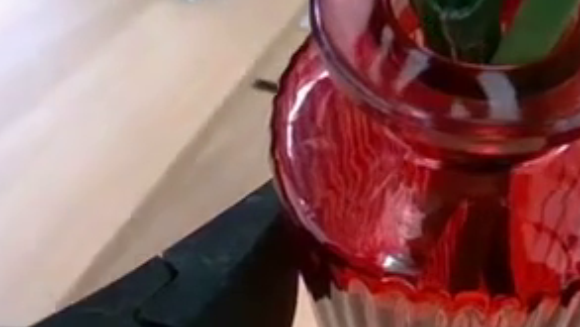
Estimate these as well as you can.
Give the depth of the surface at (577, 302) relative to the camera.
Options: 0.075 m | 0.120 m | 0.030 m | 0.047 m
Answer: 0.075 m
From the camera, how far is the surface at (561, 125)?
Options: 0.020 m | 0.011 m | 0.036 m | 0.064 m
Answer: 0.064 m
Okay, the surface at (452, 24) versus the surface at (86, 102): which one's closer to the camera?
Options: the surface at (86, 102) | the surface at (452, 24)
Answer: the surface at (452, 24)
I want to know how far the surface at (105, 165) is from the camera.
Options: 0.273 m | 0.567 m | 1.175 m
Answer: 0.273 m
